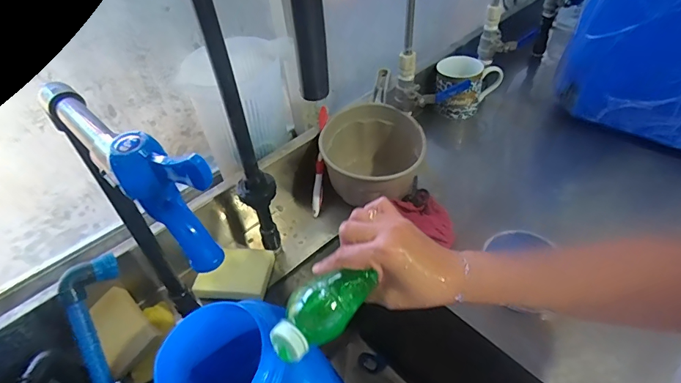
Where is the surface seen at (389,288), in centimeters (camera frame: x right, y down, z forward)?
(4.4, 8.8, 37.5)

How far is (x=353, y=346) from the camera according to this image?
0.908 meters

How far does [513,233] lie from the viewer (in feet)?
1.974

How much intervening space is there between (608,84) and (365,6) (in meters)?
0.493

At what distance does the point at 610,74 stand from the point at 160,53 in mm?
756

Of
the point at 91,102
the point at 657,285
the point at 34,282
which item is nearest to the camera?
the point at 657,285

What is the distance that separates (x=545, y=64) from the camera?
3.430ft

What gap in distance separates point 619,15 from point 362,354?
0.778 metres

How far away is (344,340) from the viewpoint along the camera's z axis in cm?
91.0

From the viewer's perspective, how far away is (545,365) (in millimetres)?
513

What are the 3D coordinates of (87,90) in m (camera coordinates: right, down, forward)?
(-0.335, -0.134, 0.555)

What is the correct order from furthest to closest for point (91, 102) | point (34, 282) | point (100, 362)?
point (34, 282), point (91, 102), point (100, 362)

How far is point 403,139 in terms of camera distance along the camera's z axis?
28.89 inches

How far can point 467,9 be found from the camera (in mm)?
999

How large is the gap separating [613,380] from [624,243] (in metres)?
0.237

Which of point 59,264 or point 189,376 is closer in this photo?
point 189,376

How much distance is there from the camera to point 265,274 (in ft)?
2.005

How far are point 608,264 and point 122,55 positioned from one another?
0.628 meters

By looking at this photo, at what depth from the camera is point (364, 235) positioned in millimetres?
379

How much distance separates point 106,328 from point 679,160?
0.953m

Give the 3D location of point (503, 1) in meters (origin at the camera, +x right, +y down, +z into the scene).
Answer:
(0.403, -0.470, 1.035)

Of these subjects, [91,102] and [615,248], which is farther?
[91,102]

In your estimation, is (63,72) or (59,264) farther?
(59,264)
